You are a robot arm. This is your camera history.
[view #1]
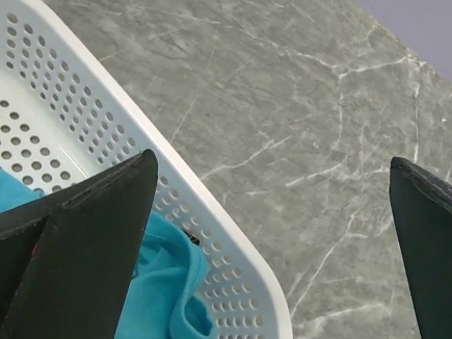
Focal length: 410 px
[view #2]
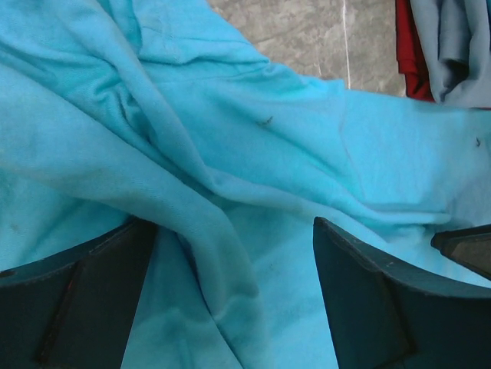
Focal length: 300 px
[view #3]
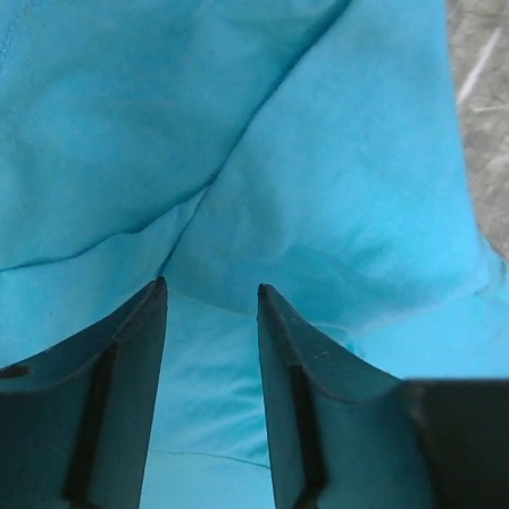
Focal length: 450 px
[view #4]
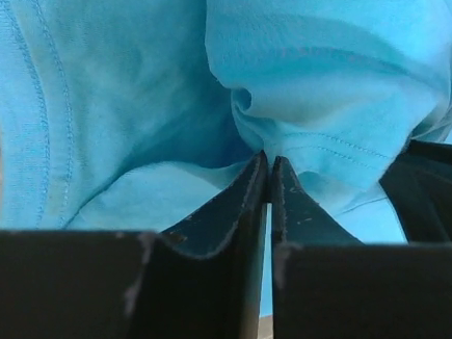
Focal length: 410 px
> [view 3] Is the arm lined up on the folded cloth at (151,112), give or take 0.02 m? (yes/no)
No
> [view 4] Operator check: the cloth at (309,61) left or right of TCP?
Right
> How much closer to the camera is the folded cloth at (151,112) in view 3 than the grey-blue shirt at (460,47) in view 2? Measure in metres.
0.090 m
